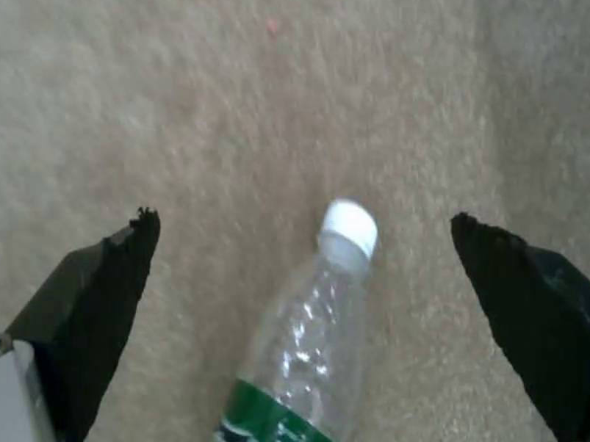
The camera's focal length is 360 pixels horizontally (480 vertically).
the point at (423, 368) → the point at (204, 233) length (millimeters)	160
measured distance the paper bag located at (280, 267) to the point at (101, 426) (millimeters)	not visible
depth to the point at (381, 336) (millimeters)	240
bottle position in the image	(307, 343)
